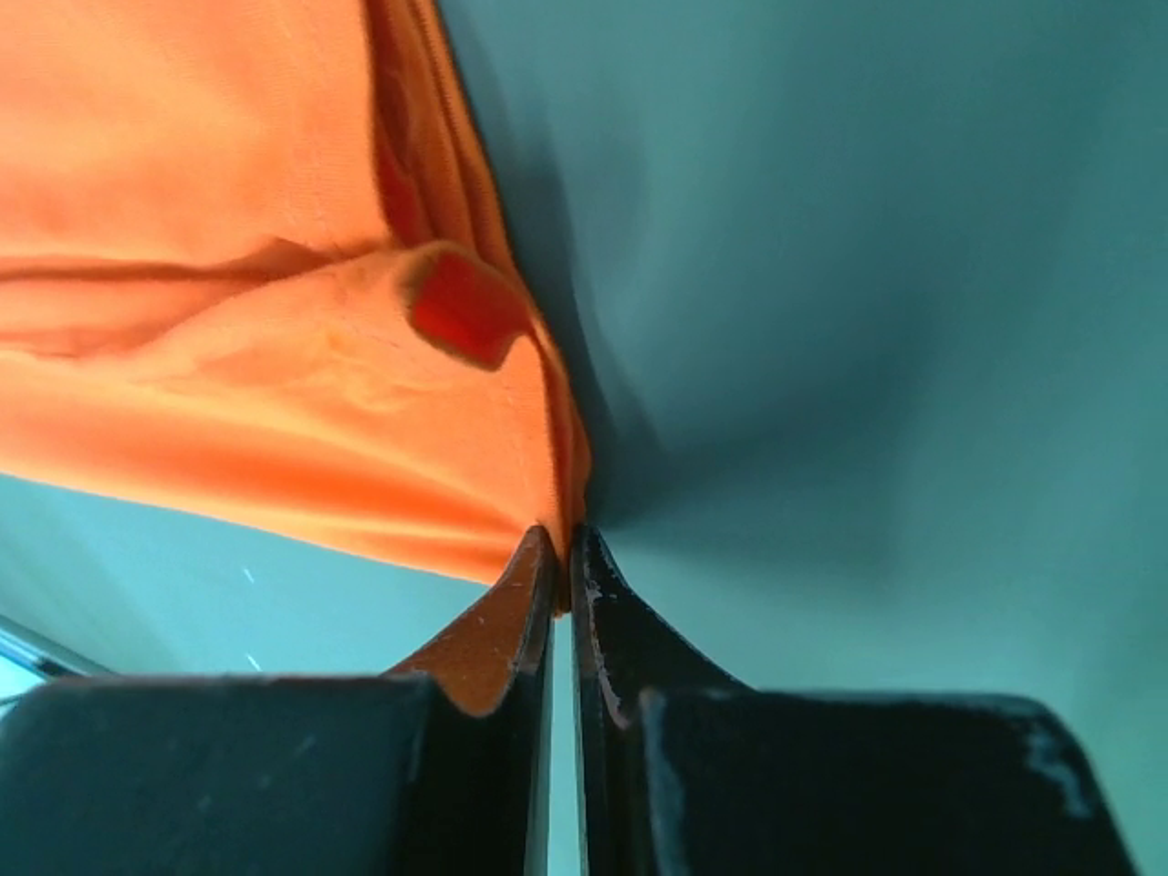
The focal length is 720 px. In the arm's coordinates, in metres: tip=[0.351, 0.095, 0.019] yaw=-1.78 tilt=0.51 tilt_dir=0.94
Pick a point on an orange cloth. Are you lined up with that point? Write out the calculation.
Orange cloth: pixel (269, 320)
Where the gripper would land: (582, 518)
Error right in the image ≈ -0.065 m
Error up in the image ≈ 0.037 m
Image right, in the arm's axes = (cos(yaw), sin(yaw)) = (cos(-1.78), sin(-1.78)) = (-0.208, -0.978)
Image up, in the arm's axes = (-sin(yaw), cos(yaw)) = (0.978, -0.208)
Move = error right · image right + error up · image up = -0.065 · (-0.208, -0.978) + 0.037 · (0.978, -0.208) = (0.050, 0.056) m
New position = tip + move = (0.351, 0.095) + (0.050, 0.056) = (0.401, 0.151) m
Length of the move = √(0.050² + 0.056²) = 0.075 m
Lined up (within 0.02 m)? 0.075 ≥ 0.02, so no
